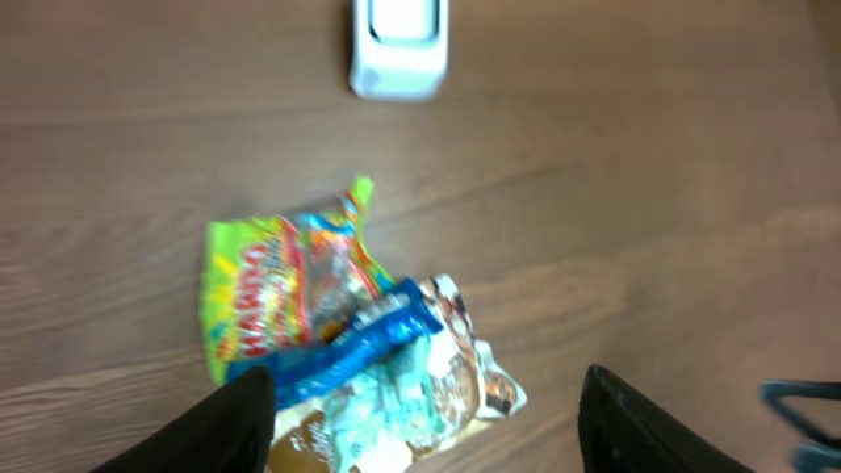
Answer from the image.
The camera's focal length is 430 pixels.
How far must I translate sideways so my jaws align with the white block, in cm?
1.9 centimeters to the left
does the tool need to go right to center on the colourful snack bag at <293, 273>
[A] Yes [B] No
[B]
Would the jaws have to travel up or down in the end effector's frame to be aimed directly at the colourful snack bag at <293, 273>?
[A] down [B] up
[A]
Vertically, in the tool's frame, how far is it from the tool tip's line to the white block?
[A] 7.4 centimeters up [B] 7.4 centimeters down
[A]
